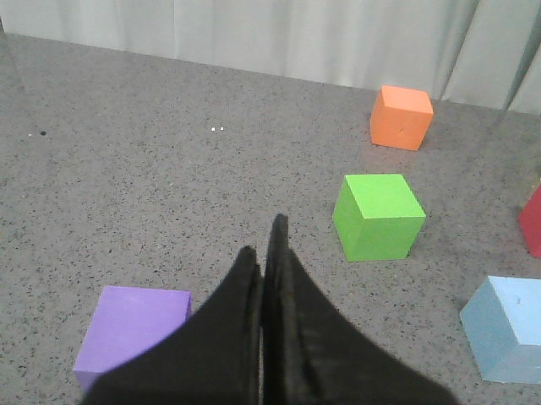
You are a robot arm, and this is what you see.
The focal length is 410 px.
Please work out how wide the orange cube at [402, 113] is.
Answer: ~7.8 centimeters
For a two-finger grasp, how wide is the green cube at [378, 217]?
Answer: ~9.4 centimeters
